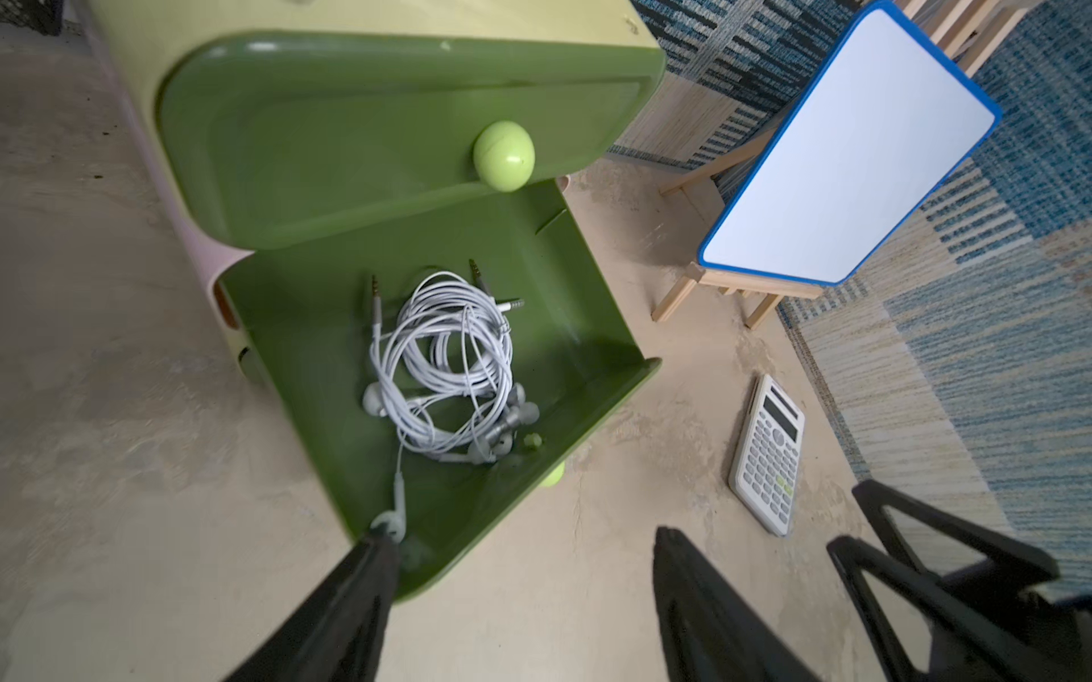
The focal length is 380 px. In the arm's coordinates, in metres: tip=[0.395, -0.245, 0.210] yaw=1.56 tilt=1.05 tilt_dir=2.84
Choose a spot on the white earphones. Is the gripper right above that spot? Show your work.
White earphones: at (443, 353)
Spot straight below the gripper: (445, 552)
Error right in the image ≈ -0.003 m
Error up in the image ≈ 0.095 m
Image right, in the arm's axes = (cos(yaw), sin(yaw)) = (cos(1.56), sin(1.56)) = (0.011, 1.000)
Image up, in the arm's axes = (-sin(yaw), cos(yaw)) = (-1.000, 0.011)
Move = error right * image right + error up * image up = -0.003 * (0.011, 1.000) + 0.095 * (-1.000, 0.011) = (-0.095, -0.002) m
New position = tip + move = (0.395, -0.245) + (-0.095, -0.002) = (0.300, -0.247) m
Distance to move = sqrt((-0.095)^2 + (-0.002)^2) = 0.095 m
Lined up (within 0.02 m)? 0.095 >= 0.02, so no
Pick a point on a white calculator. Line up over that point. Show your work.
White calculator: at (768, 454)
Spot straight below the gripper: (445, 552)
Error right in the image ≈ 0.387 m
Error up in the image ≈ 0.093 m
Image right, in the arm's axes = (cos(yaw), sin(yaw)) = (cos(1.56), sin(1.56)) = (0.011, 1.000)
Image up, in the arm's axes = (-sin(yaw), cos(yaw)) = (-1.000, 0.011)
Move = error right * image right + error up * image up = 0.387 * (0.011, 1.000) + 0.093 * (-1.000, 0.011) = (-0.089, 0.388) m
New position = tip + move = (0.395, -0.245) + (-0.089, 0.388) = (0.306, 0.143) m
Distance to move = sqrt((-0.089)^2 + 0.388^2) = 0.398 m
Lined up to begin with (within 0.02 m)? 0.398 >= 0.02, so no
